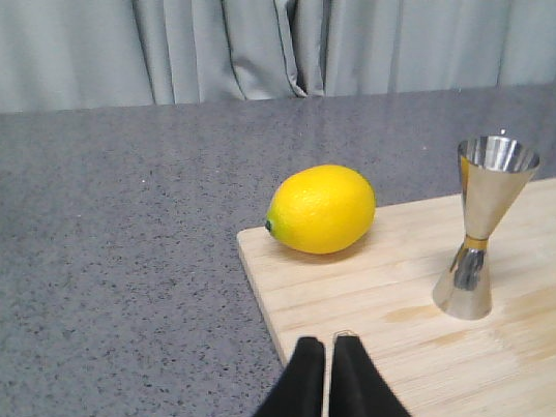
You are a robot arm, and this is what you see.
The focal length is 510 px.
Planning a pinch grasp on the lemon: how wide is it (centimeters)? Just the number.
7.5
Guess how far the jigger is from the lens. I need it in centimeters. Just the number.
33.7
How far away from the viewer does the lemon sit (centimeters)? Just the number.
35.5
